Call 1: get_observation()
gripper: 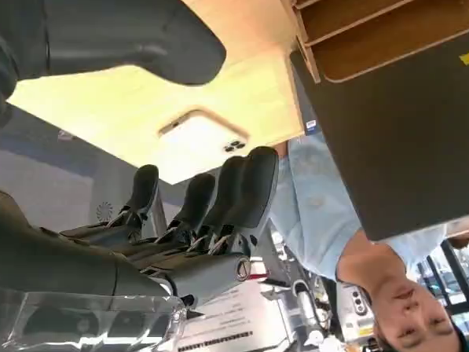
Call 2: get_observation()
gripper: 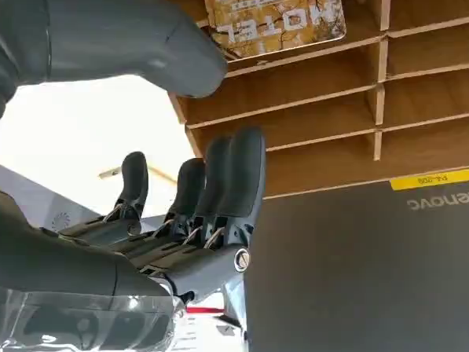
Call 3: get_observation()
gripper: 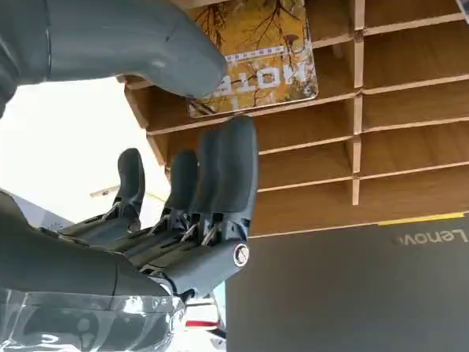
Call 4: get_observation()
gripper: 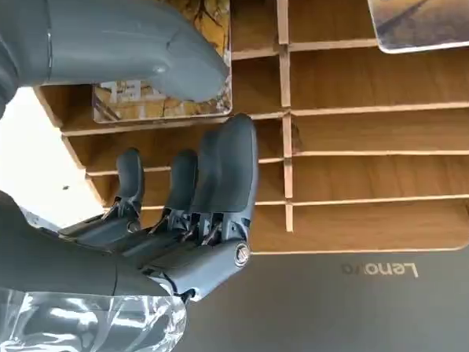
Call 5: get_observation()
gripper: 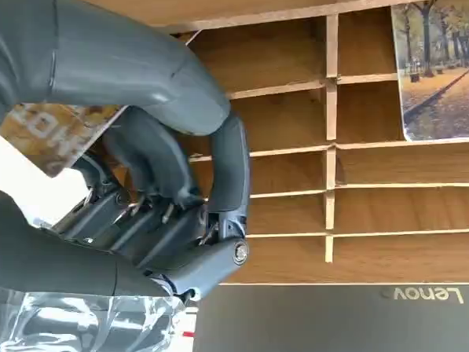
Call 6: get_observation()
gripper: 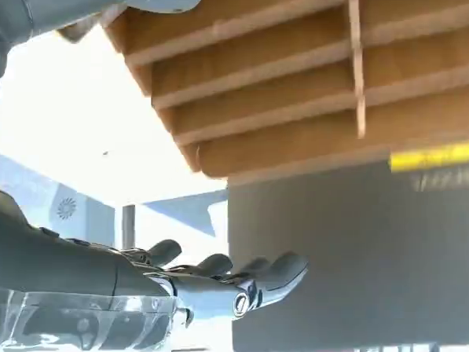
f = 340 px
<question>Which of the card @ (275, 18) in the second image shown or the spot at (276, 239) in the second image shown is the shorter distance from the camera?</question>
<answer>the card @ (275, 18) in the second image shown</answer>
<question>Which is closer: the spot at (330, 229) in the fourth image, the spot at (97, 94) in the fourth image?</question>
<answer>the spot at (97, 94) in the fourth image</answer>
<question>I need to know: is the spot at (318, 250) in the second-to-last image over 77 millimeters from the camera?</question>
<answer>yep</answer>
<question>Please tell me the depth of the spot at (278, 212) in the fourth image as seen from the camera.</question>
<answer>about 201 millimeters</answer>
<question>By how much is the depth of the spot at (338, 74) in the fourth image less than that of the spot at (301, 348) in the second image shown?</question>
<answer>99 millimeters</answer>
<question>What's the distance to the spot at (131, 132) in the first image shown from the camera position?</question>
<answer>about 496 millimeters</answer>
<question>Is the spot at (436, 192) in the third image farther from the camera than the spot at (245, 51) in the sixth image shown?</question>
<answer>yep</answer>
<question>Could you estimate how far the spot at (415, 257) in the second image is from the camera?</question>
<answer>about 274 millimeters</answer>
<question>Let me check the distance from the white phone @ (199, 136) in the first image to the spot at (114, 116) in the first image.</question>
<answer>about 138 millimeters</answer>
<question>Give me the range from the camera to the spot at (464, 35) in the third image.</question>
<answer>about 162 millimeters</answer>
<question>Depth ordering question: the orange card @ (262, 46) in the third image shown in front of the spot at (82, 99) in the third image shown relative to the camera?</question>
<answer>yep</answer>
